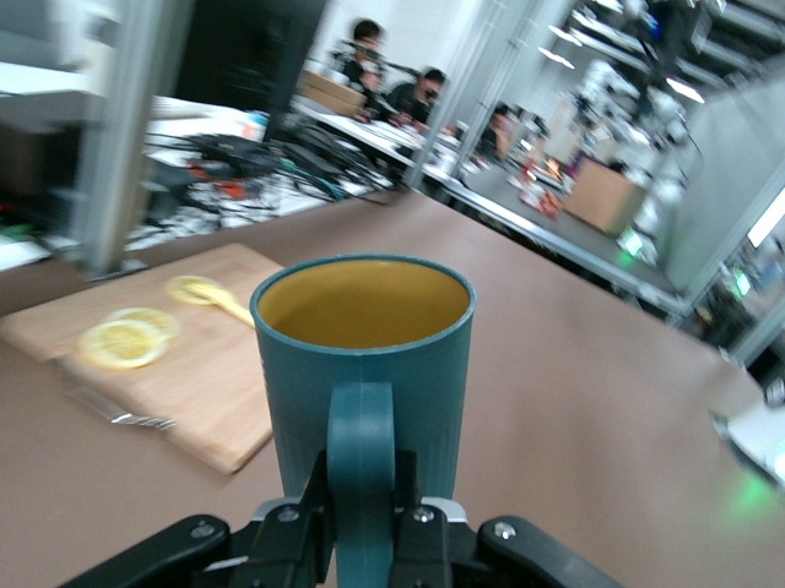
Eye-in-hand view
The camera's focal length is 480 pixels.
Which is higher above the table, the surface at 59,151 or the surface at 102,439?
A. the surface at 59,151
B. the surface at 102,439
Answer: A.
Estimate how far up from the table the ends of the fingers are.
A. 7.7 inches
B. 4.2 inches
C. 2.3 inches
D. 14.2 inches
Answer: A.
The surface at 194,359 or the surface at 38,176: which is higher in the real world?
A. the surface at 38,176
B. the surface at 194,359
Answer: A.
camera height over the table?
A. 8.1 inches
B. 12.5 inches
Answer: B.
